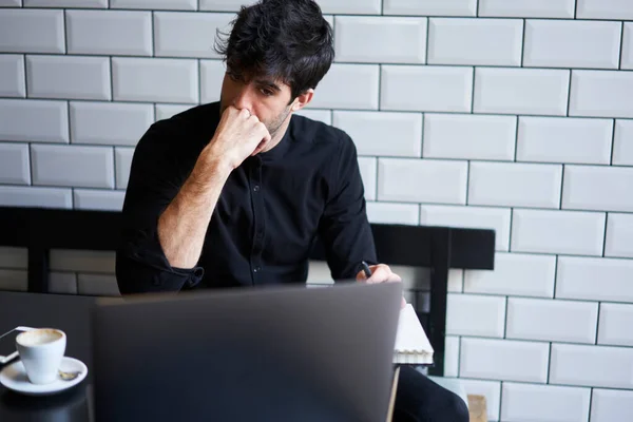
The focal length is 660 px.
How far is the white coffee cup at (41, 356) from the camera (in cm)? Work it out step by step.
Edges: (41, 328), (41, 384)
Physical size ≈ 8.2 cm
Apparent size = 384 - 328 = 56 px
Depth = focal length · physical size / apparent size = 660 · 8.2 / 56 = 96.6 cm
